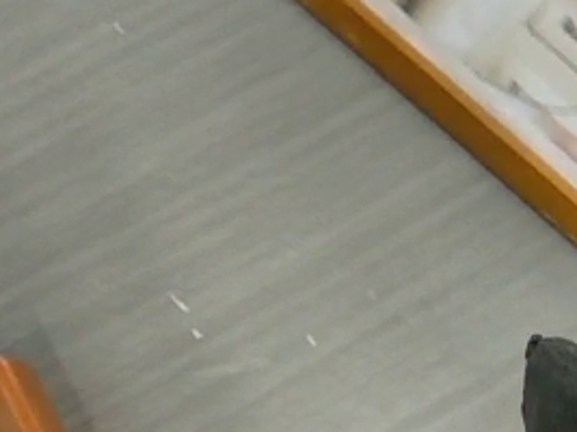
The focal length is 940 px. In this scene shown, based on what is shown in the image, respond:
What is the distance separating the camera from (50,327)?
0.450 metres

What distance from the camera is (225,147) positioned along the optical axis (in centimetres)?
47.0

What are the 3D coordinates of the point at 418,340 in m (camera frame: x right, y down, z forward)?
(0.062, 0.061, 0.456)

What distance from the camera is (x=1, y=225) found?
1.502ft

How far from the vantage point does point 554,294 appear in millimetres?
463

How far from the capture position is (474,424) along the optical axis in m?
0.449

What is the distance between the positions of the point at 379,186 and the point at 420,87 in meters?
0.053

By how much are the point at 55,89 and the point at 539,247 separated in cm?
25.6

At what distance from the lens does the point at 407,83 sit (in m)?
0.469

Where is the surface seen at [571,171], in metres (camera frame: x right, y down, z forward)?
(0.135, -0.021, 0.451)

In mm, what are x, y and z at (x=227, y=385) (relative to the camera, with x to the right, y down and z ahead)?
(-30, 82, 448)

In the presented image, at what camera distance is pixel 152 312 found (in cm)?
45.3

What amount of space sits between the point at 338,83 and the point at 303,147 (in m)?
0.039

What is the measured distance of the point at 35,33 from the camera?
47.7cm

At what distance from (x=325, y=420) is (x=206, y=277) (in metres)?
0.090

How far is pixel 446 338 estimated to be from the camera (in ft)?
1.499
